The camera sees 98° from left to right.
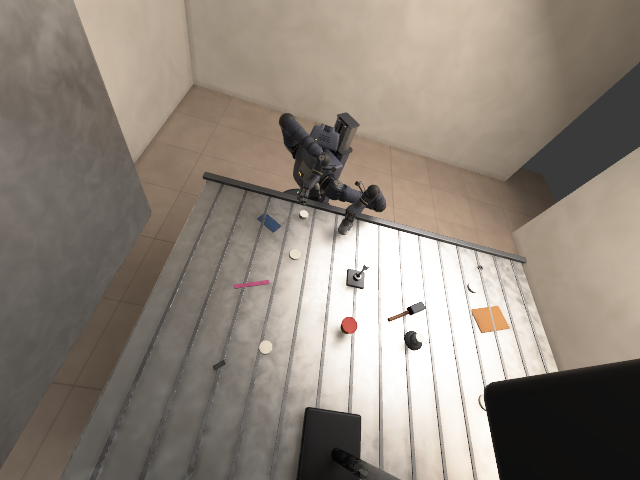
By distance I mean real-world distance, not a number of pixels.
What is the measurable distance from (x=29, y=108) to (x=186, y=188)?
1.93 metres

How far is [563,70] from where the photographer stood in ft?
8.85

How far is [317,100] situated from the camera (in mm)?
3208

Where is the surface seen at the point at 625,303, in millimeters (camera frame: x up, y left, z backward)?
(-474, -2282, -2096)

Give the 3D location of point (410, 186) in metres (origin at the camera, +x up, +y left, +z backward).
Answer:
(0.619, -1.047, -3.246)

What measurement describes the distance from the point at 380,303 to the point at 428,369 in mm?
386

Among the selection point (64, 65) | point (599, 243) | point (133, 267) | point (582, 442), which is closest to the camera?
point (582, 442)

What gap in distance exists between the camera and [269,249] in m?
1.52

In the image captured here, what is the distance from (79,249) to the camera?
0.85 m

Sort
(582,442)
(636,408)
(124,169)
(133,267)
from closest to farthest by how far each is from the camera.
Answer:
(636,408) → (582,442) → (124,169) → (133,267)

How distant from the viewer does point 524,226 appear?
10.238 feet

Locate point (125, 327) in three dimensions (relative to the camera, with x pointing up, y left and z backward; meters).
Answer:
(-0.548, 1.218, -1.757)

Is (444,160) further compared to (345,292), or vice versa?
(444,160)

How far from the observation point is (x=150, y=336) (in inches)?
45.51

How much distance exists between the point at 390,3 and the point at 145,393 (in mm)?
3225

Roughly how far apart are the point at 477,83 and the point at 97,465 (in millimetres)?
3845

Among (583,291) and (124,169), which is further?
(583,291)

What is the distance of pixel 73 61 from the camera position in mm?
666

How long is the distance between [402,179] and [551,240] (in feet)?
5.21

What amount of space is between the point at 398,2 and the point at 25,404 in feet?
10.99

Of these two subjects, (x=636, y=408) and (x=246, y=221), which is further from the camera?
(x=246, y=221)

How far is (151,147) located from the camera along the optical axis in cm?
256.8

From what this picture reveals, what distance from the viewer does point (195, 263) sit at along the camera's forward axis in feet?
4.50
